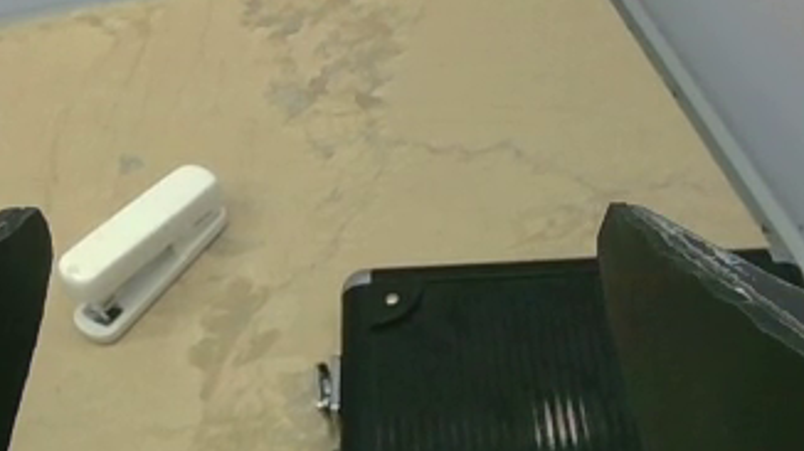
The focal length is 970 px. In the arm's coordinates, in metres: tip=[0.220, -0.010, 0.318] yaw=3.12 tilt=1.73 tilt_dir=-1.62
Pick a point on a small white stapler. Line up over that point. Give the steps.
Small white stapler: pixel (119, 269)
Spot straight below the gripper: below the picture
Gap right in the picture ~ -0.140 m
Gap up in the picture ~ 0.218 m
Picture right, in the arm's axes = (cos(yaw), sin(yaw)) = (cos(3.12), sin(3.12)) = (-1.000, 0.022)
Picture up, in the arm's axes = (-sin(yaw), cos(yaw)) = (-0.022, -1.000)
Move = gap right * picture right + gap up * picture up = -0.140 * (-1.000, 0.022) + 0.218 * (-0.022, -1.000) = (0.135, -0.221) m
New position = tip + move = (0.220, -0.010) + (0.135, -0.221) = (0.355, -0.231) m
Distance to move = sqrt(0.135**2 + (-0.221)**2) = 0.259 m
Lined up already (within 0.02 m)? 0.259 >= 0.02, so no
